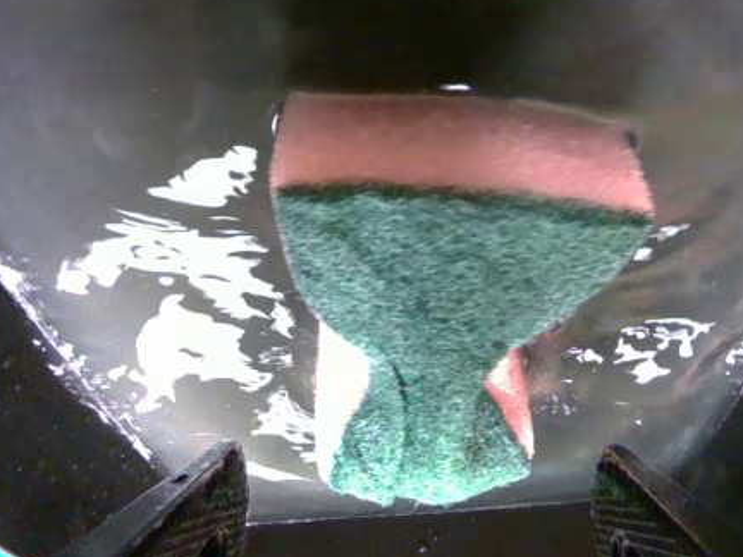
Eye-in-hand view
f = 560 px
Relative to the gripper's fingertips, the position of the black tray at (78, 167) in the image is higher.
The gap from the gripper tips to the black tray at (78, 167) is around 7.7 centimetres.
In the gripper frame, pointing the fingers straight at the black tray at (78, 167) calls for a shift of 5.7 centimetres to the left and 4.8 centimetres up.
